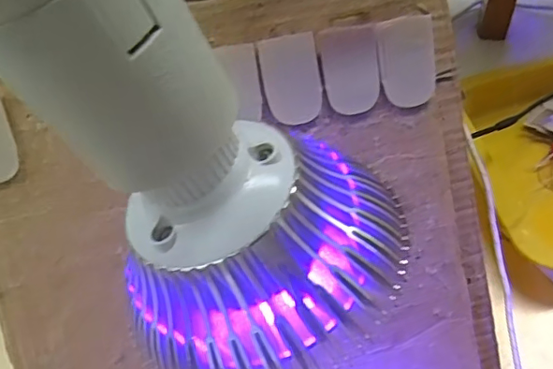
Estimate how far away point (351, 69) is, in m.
0.323
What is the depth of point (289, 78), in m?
0.321
